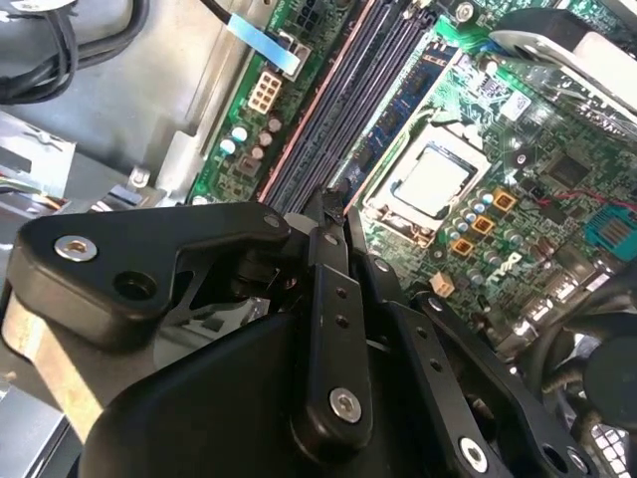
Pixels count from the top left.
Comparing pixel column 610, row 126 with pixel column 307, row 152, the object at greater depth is pixel column 307, row 152.
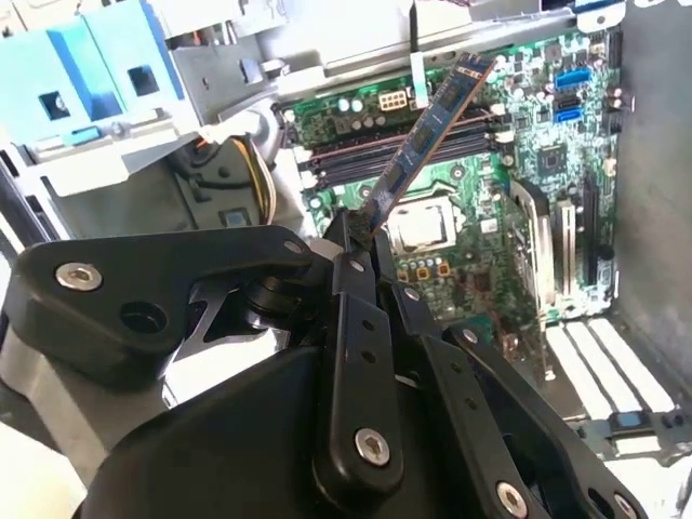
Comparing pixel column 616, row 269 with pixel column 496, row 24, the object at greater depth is pixel column 616, row 269.
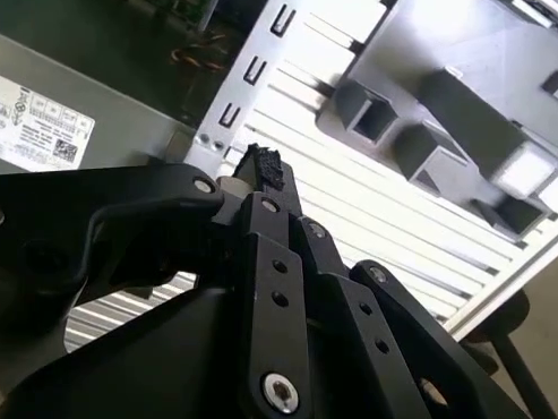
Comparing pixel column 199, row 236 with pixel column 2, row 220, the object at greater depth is pixel column 199, row 236.
